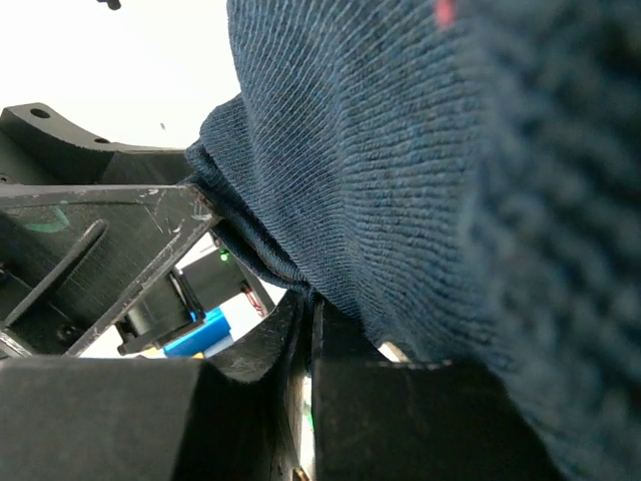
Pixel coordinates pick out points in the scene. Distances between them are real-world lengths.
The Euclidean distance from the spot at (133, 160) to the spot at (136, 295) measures 6.6 centimeters.
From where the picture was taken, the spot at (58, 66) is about 50.8 centimeters away.
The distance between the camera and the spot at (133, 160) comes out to 17.0 centimeters.
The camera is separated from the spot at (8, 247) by 13.5 centimeters.
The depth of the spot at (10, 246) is 13.5 centimeters.
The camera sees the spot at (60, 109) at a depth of 53.7 centimeters.
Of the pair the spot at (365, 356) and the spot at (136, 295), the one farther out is the spot at (136, 295).
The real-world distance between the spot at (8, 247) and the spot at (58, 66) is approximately 49.8 centimeters.
